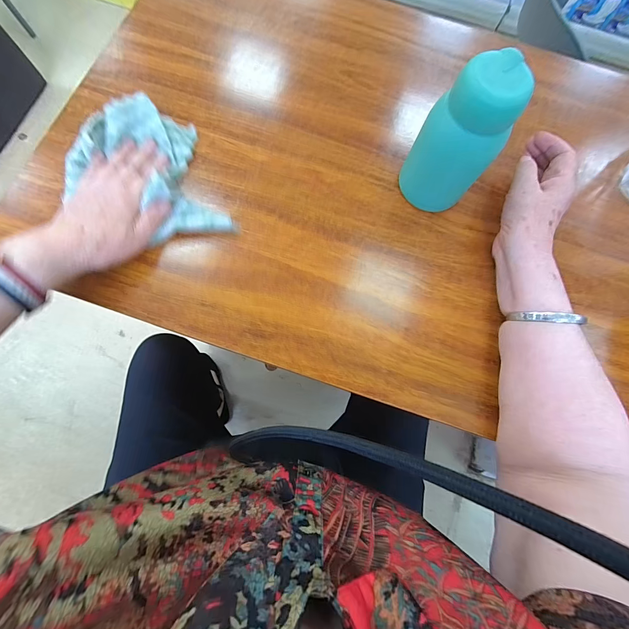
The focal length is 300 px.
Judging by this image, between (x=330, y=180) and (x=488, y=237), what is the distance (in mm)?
195

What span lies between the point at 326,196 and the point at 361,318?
148mm

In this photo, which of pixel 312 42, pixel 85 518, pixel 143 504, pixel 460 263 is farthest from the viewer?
pixel 312 42

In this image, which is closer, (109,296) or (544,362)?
(544,362)

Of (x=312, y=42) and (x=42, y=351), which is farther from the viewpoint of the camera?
(x=42, y=351)

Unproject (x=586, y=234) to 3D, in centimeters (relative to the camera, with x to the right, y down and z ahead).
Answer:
(32.8, -9.7, 36.3)

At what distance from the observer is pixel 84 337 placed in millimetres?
985

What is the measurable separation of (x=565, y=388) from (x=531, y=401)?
0.028 meters

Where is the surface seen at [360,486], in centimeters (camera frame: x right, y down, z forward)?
(4.4, 16.6, 28.9)

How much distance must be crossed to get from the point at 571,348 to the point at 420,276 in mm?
147

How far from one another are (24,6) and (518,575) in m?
2.310

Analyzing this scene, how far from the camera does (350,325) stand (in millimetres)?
316

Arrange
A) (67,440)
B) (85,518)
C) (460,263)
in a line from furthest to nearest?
(67,440)
(460,263)
(85,518)

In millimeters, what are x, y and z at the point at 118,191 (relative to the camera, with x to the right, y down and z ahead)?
(-196, -124, 301)

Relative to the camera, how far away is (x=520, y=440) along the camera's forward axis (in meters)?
0.271

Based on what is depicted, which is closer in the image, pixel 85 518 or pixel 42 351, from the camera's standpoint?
pixel 85 518

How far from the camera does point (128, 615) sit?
15.6 cm

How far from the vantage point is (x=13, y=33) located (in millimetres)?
1212

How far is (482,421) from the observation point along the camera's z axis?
300 millimetres

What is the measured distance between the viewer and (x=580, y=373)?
0.838 ft

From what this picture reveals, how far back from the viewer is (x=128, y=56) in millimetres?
378

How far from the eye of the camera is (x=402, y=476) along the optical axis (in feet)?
1.618

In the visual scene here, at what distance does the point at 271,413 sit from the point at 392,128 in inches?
33.59
